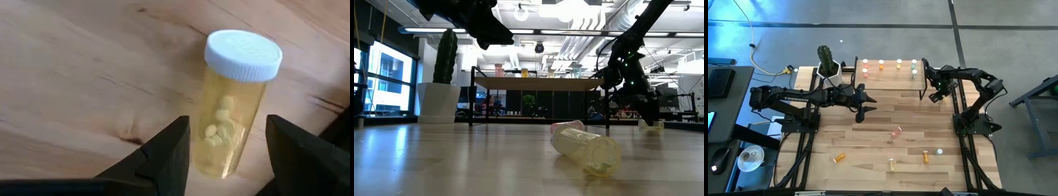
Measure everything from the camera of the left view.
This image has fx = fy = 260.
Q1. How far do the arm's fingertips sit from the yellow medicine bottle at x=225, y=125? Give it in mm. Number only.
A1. 5

